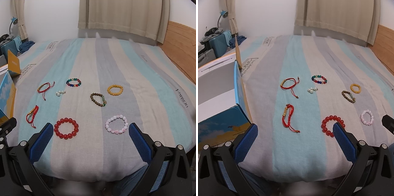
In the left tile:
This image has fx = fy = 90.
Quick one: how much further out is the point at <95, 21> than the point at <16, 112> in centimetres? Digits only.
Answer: 57.2
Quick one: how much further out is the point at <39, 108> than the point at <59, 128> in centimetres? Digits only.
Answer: 4.1
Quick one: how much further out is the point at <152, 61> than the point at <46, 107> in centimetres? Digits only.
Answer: 45.9
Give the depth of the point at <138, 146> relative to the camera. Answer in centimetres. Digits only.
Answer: 8.2
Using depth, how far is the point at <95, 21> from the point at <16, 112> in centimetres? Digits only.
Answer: 118.4
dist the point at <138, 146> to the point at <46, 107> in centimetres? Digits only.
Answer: 32.1
